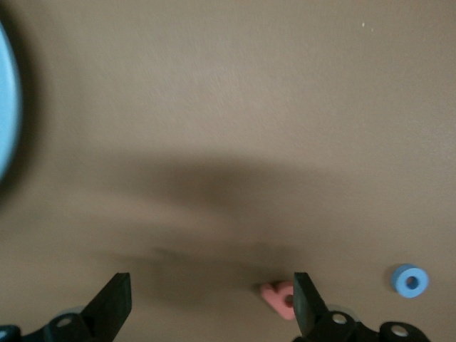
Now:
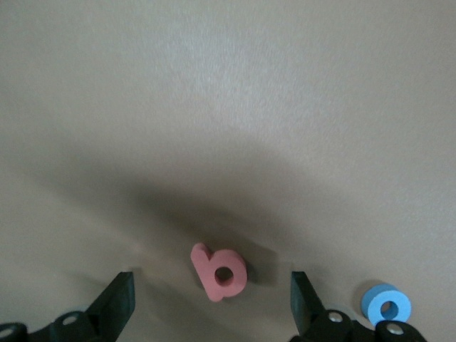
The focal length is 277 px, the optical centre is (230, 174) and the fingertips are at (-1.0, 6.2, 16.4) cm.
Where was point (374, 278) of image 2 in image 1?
[398, 258]
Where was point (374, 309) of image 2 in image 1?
[402, 284]
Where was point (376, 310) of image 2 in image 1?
[402, 283]
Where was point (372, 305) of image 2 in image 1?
[400, 282]
